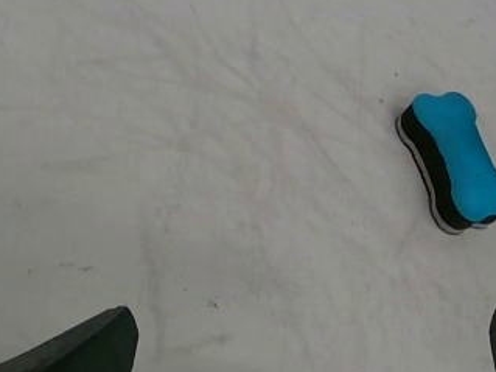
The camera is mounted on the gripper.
Question: i need the depth for the small blue eraser
Roughly is fine.
Answer: Its depth is about 30 cm.

Question: Let's figure out how wide the small blue eraser is. Roughly is fine.
Answer: About 4 cm, judging by the image.

Question: What is the maximum extent of the small blue eraser? Roughly is fine.
Answer: I'd put the small blue eraser at 7 cm.

